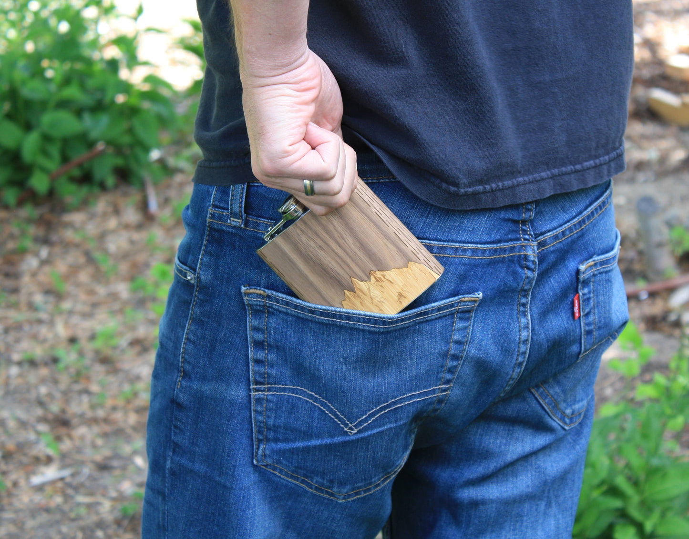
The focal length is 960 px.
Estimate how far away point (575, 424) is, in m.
0.735
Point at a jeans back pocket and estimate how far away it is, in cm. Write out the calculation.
Position in the image: (347, 385)
Opposite edges: (254, 431), (479, 299)
Apparent size = √((479 - 254)² + (431 - 299)²) = 261 px
Actual size ≈ 17.5 cm
Distance = focal length · actual size / apparent size = 960 · 17.5 / 261 = 64.4 cm
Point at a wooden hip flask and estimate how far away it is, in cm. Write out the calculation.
Position in the image: (350, 255)
Opposite edges: (266, 238), (441, 273)
Apparent size = √((441 - 266)² + (273 - 238)²) = 178 px
Actual size ≈ 11.9 cm
Distance = focal length · actual size / apparent size = 960 · 11.9 / 178 = 64.2 cm
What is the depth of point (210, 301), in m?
0.654
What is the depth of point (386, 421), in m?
0.644
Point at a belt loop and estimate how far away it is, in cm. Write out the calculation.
Position in the image: (237, 204)
Opposite edges: (236, 225), (238, 183)
Apparent size = √((238 - 236)² + (225 - 183)²) = 42 px
Actual size ≈ 2.8 cm
Distance = focal length · actual size / apparent size = 960 · 2.8 / 42 = 64.0 cm
